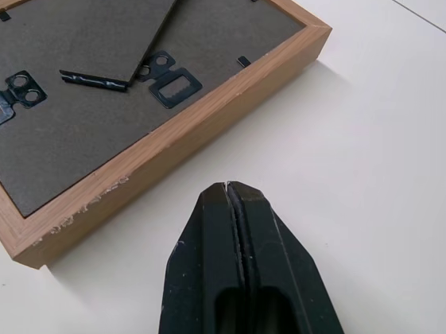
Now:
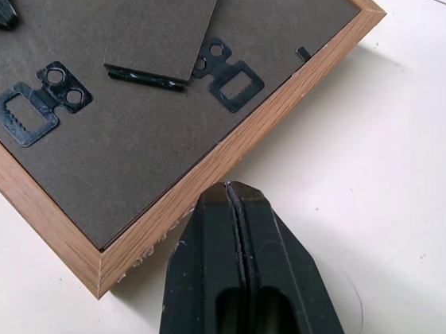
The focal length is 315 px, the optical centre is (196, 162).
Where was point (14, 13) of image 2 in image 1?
moved
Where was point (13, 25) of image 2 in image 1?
moved
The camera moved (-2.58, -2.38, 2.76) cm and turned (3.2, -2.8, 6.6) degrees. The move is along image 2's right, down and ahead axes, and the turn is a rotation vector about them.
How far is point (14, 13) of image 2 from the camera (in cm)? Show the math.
Same point in image 1: it moved, so can't triangulate
Depth ≈ 11.8 cm
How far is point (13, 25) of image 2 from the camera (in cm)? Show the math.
Same point in image 1: it moved, so can't triangulate
Depth ≈ 11.8 cm
